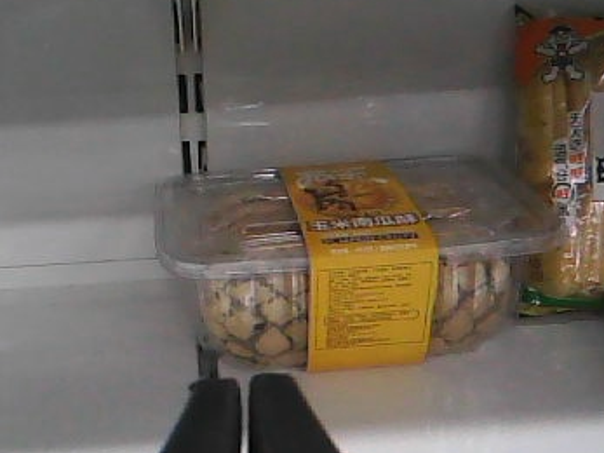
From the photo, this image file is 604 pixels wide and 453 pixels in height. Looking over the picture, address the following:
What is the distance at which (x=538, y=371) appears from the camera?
0.529m

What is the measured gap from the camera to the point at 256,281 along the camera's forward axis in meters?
0.492

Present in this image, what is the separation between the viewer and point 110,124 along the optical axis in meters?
0.598

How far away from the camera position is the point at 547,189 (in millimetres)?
576

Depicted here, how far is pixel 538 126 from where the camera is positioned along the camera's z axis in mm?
581

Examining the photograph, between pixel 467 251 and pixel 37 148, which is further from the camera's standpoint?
pixel 37 148

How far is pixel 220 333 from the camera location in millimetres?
517

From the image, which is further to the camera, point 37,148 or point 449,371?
point 37,148

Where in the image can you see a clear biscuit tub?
(350, 260)

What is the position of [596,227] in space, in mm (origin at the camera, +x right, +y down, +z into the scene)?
(190, 1, 577)

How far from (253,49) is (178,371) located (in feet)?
0.733

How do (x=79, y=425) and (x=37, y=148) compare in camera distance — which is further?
(x=37, y=148)

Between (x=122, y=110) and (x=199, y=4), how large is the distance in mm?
91

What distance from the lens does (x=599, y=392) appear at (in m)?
0.510

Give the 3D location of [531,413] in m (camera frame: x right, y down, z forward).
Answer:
(0.127, 0.104, 0.491)

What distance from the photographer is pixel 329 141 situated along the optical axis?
0.623 meters

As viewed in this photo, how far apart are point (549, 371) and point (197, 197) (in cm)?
24.3

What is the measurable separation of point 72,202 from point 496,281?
30.3 cm
